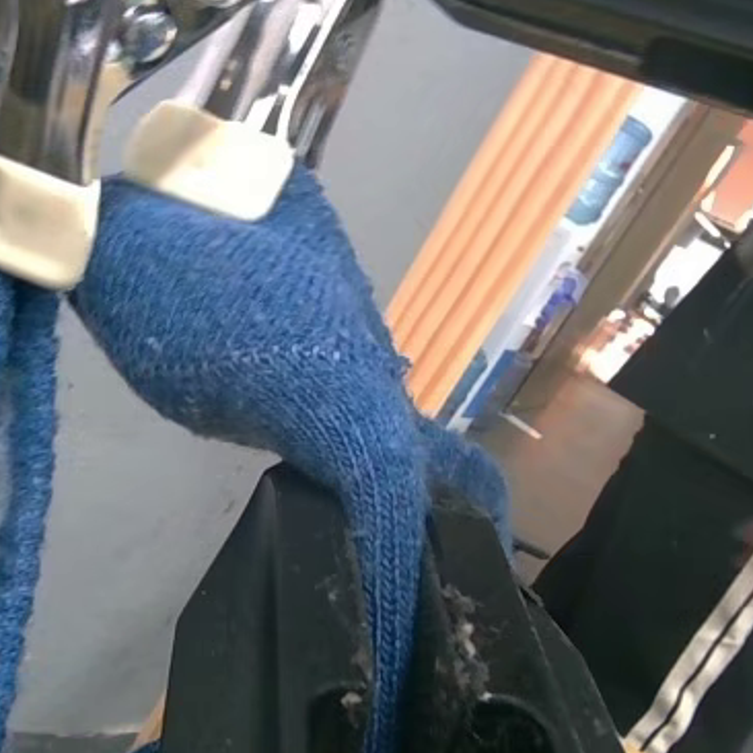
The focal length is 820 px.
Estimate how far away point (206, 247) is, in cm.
8.4
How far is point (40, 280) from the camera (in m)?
0.081
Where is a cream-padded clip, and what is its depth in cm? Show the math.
Pixel: (210, 155)
Endpoints: (133, 133), (280, 186)
Span in the image = sqrt((280 - 133)**2 + (186 - 133)**2) = 156 px
Physical span ~ 1.8 cm
Distance from the camera = focal length * physical span / span in the image = 820 * 1.8 / 156 = 9.5 cm
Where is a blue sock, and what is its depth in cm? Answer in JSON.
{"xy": [243, 319], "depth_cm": 8.1}
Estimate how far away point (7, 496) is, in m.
0.089
